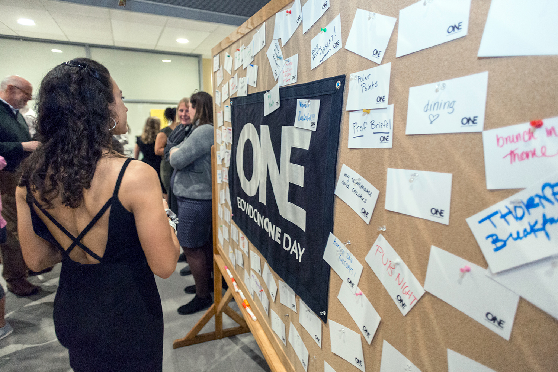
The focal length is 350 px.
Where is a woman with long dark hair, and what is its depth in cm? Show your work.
Position in the image: (196, 196)
Endpoints: (196, 93), (196, 310)
Apparent size = 310 − 93 = 217 px
Physical size ≈ 136.0 cm
Distance from the camera = focal length × physical size ÷ apparent size = 350 × 136.0 ÷ 217 = 219.4 cm
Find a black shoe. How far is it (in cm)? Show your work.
Position in the image: (196, 305)
Endpoints: (178, 312), (212, 299)
Apparent size = √((212 − 178)² + (312 − 299)²) = 36 px
Physical size ≈ 24.9 cm
Distance from the camera = focal length × physical size ÷ apparent size = 350 × 24.9 ÷ 36 = 242.1 cm
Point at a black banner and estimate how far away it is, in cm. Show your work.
Position in the image: (287, 184)
Endpoints: (282, 89), (324, 321)
Apparent size = √((324 − 282)² + (321 − 89)²) = 236 px
Physical size ≈ 73.3 cm
Distance from the camera = focal length × physical size ÷ apparent size = 350 × 73.3 ÷ 236 = 108.7 cm
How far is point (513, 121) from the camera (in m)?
0.601
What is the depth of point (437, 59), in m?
0.674
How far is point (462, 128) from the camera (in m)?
0.648
